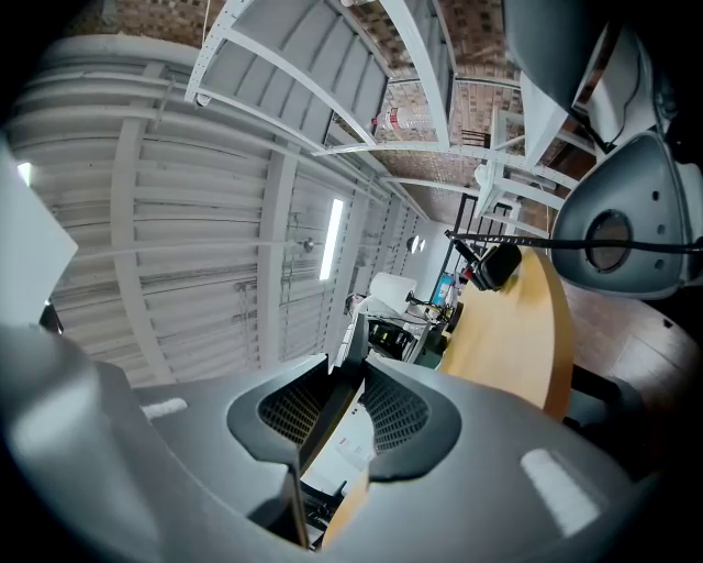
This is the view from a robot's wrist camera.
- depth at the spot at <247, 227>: 1.8 m
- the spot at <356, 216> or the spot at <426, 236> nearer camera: the spot at <356, 216>
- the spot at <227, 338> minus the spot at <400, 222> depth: -2.5 m
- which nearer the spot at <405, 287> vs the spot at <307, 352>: the spot at <405, 287>
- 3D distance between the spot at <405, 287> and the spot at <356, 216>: 3.0 m
